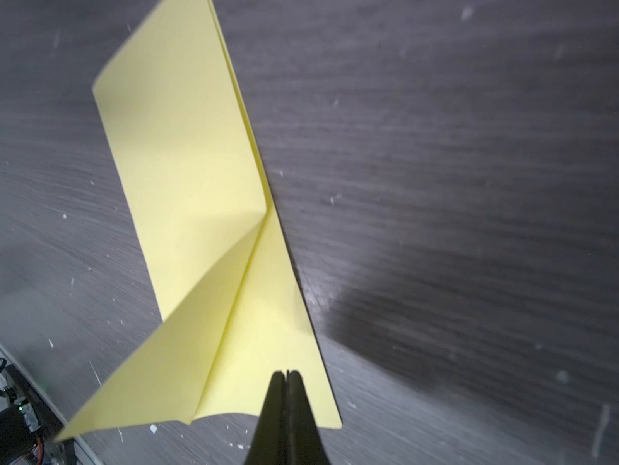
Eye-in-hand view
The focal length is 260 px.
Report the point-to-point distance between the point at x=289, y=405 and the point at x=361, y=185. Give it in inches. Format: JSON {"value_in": 2.8}
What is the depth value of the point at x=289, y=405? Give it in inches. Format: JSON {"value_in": 3.0}
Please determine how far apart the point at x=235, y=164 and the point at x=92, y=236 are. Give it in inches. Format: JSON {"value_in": 5.9}
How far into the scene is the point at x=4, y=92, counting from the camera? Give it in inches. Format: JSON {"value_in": 8.1}
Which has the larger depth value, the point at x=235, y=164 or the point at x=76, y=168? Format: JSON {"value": "point at x=76, y=168"}
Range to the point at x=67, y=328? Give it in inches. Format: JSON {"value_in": 9.5}
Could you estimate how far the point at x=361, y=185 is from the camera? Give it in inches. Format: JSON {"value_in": 3.7}
